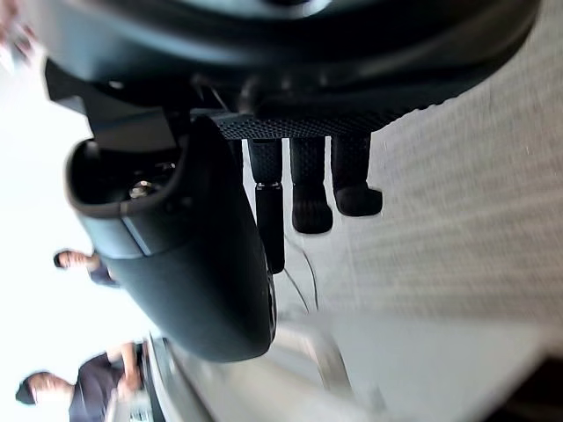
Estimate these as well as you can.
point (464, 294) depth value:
63 centimetres
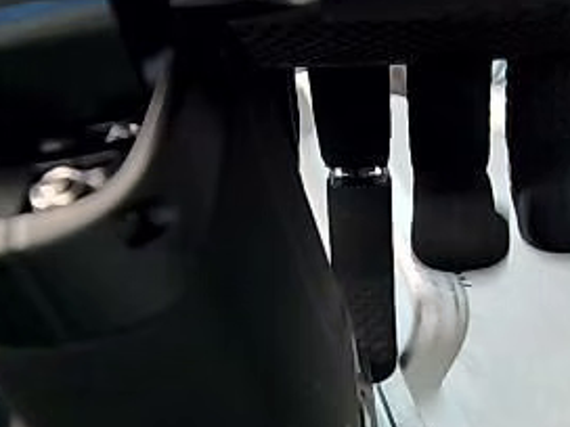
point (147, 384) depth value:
7 centimetres
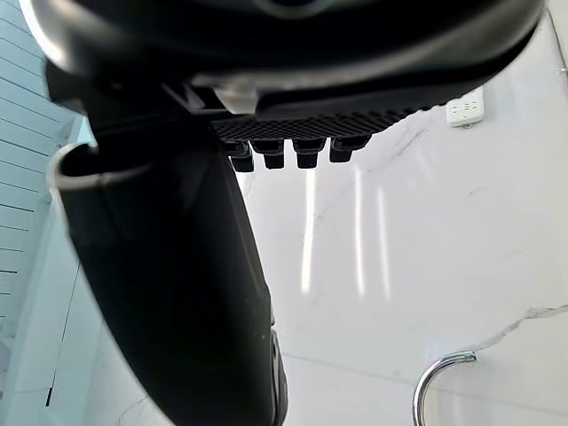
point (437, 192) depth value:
61 centimetres
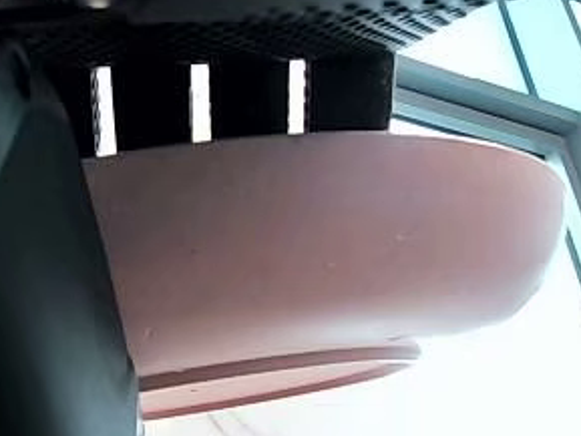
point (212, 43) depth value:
8 centimetres
